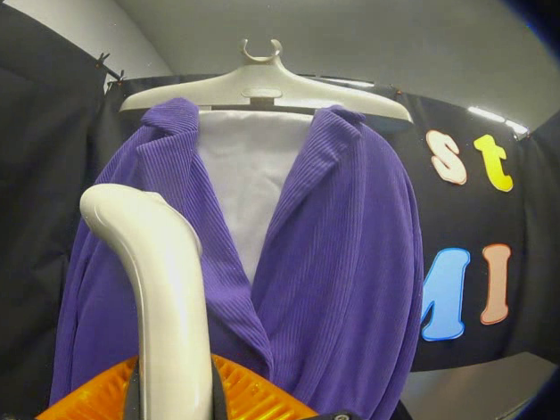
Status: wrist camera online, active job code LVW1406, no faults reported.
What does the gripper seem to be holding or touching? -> It seems to be holding a smooth, white object with a rounded end.
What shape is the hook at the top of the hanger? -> The hook is a small curve that is open at the top, like a U or C.
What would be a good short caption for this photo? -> A purple corduroy jacket hangs on a white hanger in front of a black backdrop.
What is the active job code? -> The active job code is LVW1406.
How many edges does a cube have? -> A cube has 12 edges.
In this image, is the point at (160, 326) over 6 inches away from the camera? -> nope
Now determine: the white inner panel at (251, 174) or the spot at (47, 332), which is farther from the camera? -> the spot at (47, 332)
